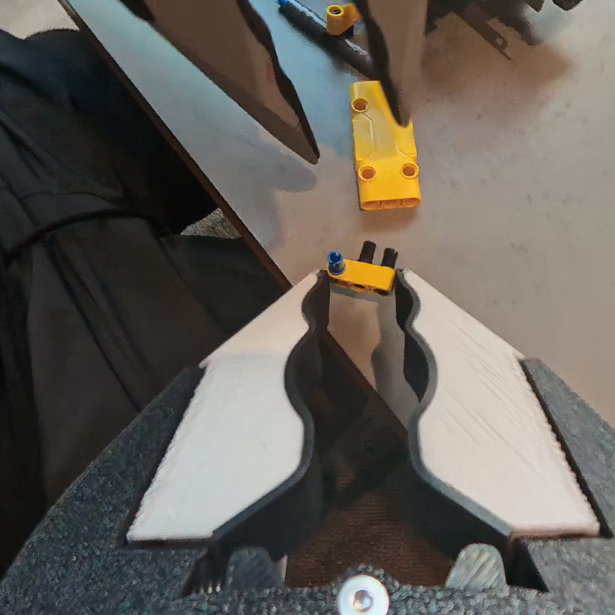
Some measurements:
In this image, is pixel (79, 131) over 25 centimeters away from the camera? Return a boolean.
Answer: true
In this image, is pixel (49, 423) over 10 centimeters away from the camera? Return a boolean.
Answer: true
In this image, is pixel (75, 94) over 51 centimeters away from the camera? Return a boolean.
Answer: false
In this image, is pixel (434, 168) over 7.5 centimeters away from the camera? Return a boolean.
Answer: true
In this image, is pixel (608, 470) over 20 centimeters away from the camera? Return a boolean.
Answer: false
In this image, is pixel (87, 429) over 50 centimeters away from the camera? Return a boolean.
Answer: false
